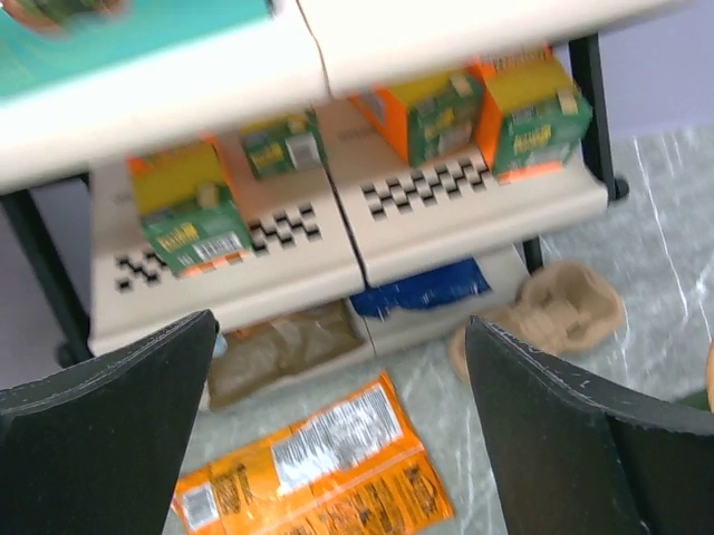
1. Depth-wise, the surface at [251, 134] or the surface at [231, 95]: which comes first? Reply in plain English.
The surface at [231, 95].
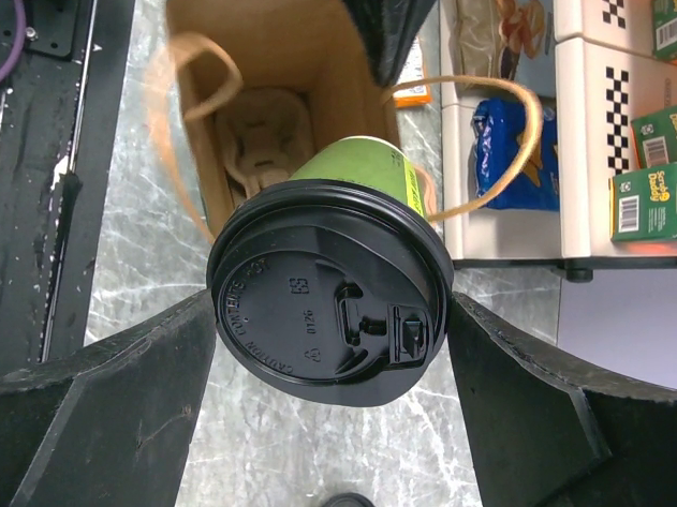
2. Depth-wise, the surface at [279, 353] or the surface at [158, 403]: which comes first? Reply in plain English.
The surface at [158, 403].
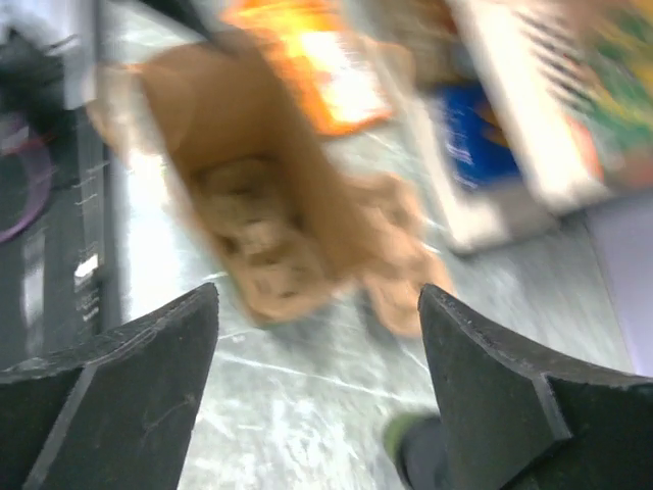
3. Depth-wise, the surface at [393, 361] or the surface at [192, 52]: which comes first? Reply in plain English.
The surface at [192, 52].
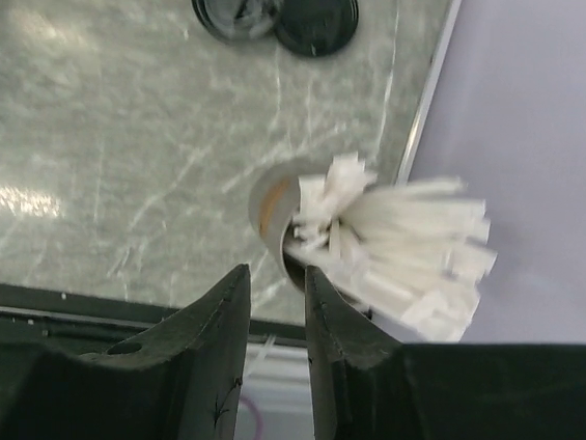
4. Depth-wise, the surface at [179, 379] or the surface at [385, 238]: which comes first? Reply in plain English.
The surface at [179, 379].
